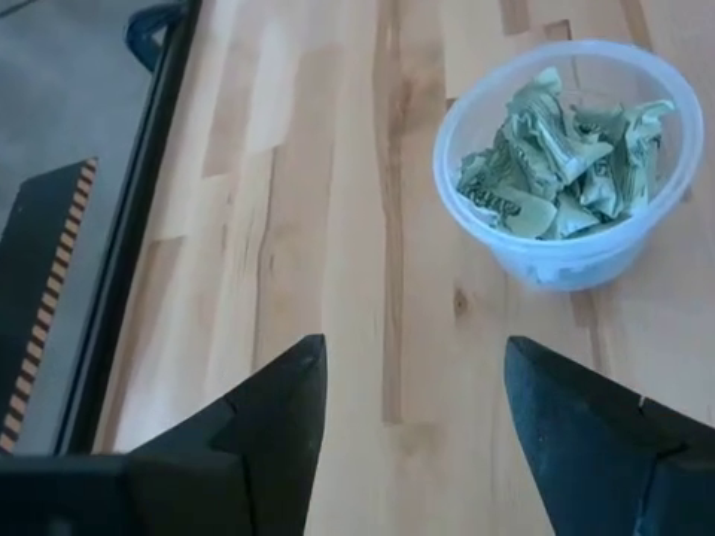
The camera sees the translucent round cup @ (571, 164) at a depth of 7.7 inches.
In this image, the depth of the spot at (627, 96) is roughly 8.2 inches.
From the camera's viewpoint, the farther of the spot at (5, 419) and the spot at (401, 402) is the spot at (5, 419).
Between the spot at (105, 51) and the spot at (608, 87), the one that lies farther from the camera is the spot at (105, 51).
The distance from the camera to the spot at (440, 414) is 10.2 inches.
